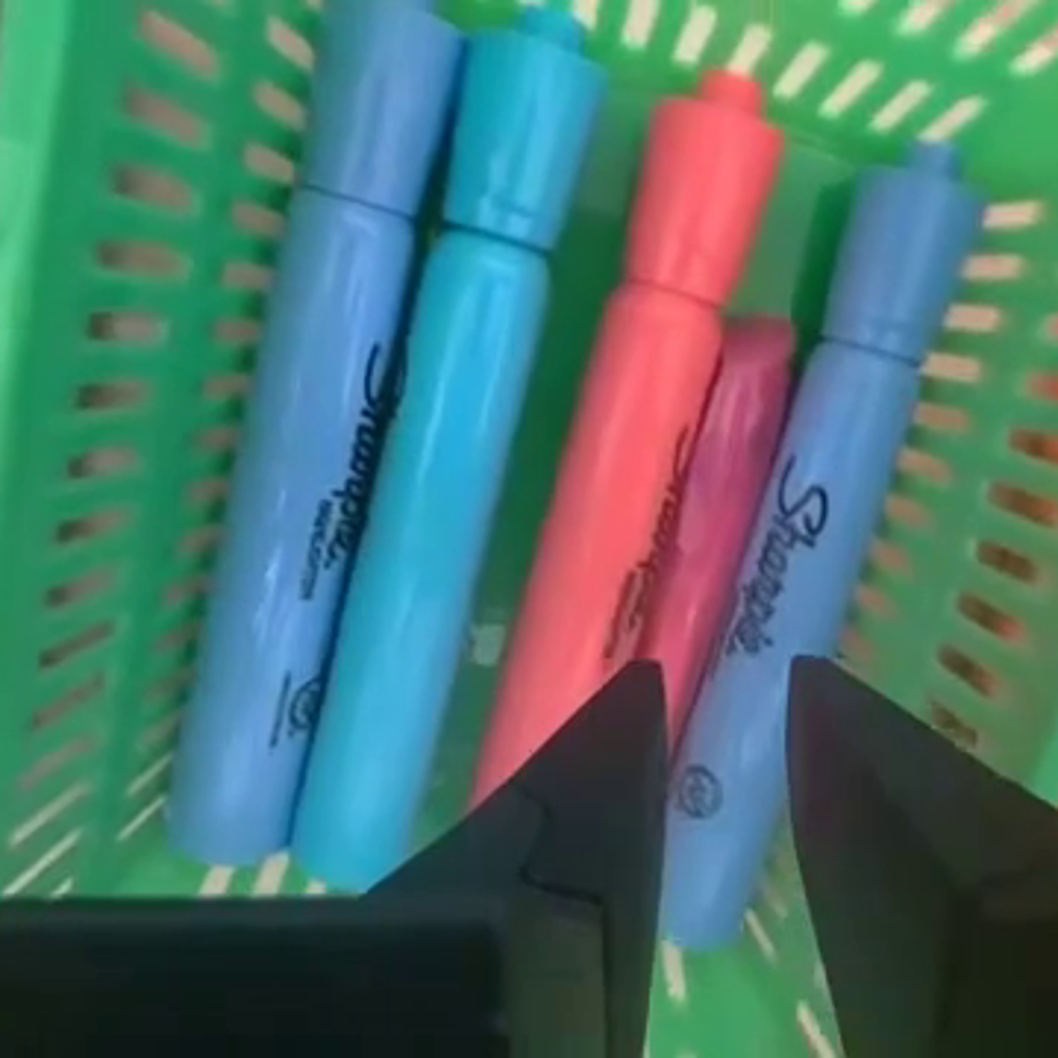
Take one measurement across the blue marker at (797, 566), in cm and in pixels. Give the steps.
Physical size ≈ 12.0 cm
Endpoints: (674, 938), (938, 147)
Apparent size = √((938 − 674)² + (938 − 147)²) = 834 px
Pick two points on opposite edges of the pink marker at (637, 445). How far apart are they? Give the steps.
Physical size ≈ 1.7 cm
Endpoints: (574, 427), (690, 460)
Apparent size = √((690 − 574)² + (460 − 427)²) = 121 px
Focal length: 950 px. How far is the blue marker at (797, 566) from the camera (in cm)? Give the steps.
Distance = focal length × physical size / apparent size = 950 × 12.0 / 834 = 13.7 cm
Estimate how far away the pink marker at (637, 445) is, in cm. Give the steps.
Distance = focal length × physical size / apparent size = 950 × 1.7 / 121 = 13.3 cm
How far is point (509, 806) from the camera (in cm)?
6.9
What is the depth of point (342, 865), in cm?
13.6
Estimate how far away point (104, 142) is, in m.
0.089
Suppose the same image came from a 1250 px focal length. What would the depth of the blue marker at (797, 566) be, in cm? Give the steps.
Distance = focal length × physical size / apparent size = 1250 × 12.0 / 834 = 18.0 cm
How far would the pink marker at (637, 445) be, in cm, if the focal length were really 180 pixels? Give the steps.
Distance = focal length × physical size / apparent size = 180 × 1.7 / 121 = 2.5 cm
